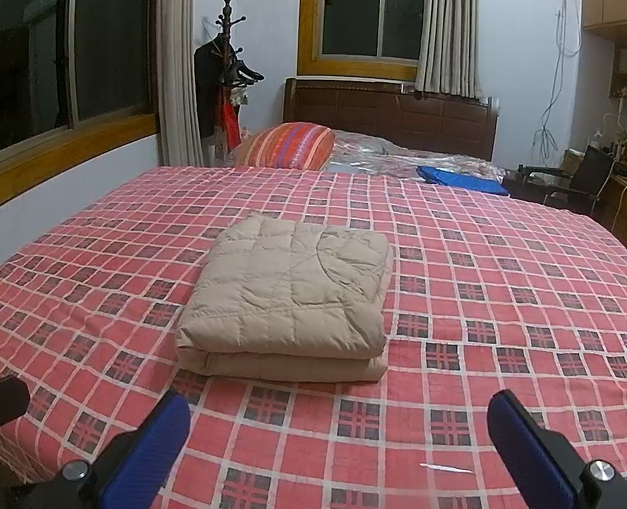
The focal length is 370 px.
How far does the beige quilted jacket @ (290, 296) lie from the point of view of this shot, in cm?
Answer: 39
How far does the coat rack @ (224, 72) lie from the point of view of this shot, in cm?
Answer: 245
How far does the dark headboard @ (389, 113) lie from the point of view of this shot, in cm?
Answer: 290
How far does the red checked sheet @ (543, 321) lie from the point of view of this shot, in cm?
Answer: 46
